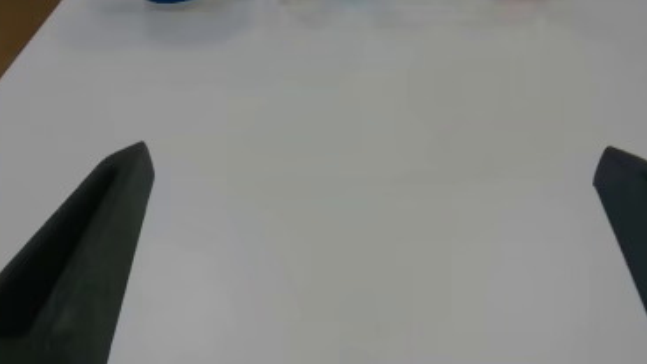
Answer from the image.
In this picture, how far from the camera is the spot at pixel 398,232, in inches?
11.8
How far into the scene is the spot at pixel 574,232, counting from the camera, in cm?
29.8
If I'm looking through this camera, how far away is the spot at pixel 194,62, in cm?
42.6
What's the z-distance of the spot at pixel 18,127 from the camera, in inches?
14.5
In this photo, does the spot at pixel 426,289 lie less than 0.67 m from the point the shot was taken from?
yes
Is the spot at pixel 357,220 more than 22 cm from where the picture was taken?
yes
